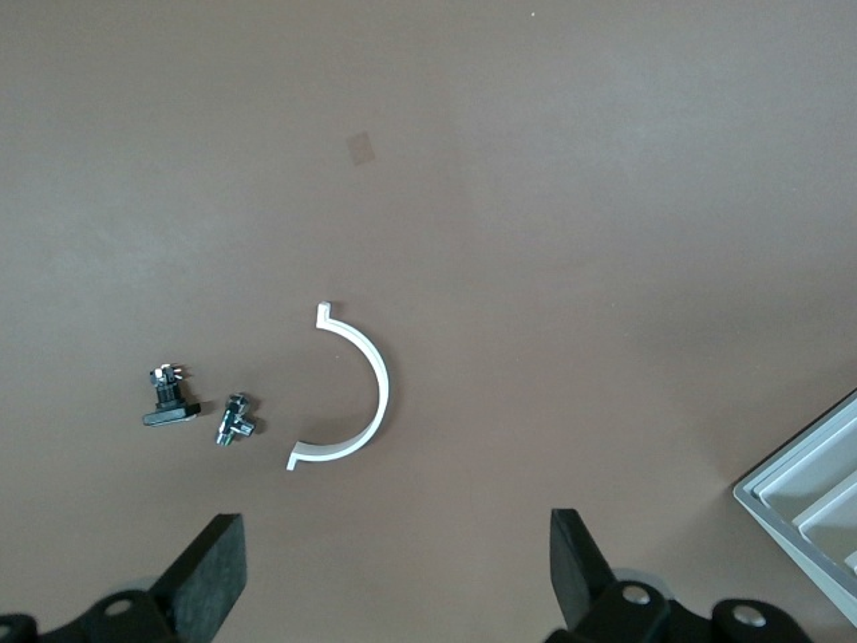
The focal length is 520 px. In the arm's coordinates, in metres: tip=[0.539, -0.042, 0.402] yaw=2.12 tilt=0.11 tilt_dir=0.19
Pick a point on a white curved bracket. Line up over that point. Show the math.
White curved bracket: pixel (304, 452)
Where the gripper would land: (437, 314)
Error right in the picture ≈ -0.150 m
Error up in the picture ≈ -0.149 m
Picture right, in the arm's axes = (cos(yaw), sin(yaw)) = (cos(2.12), sin(2.12)) = (-0.522, 0.853)
Picture up, in the arm's axes = (-sin(yaw), cos(yaw)) = (-0.853, -0.522)
Move = error right × picture right + error up × picture up = -0.150 × (-0.522, 0.853) + (-0.149) × (-0.853, -0.522) = (0.205, -0.050) m
Goal = tip + move = (0.539, -0.042) + (0.205, -0.050) = (0.744, -0.092) m
Length of the move = √(0.205² + (-0.050)²) = 0.211 m
Already lined up (within 0.02 m)? 0.211 ≥ 0.02, so no
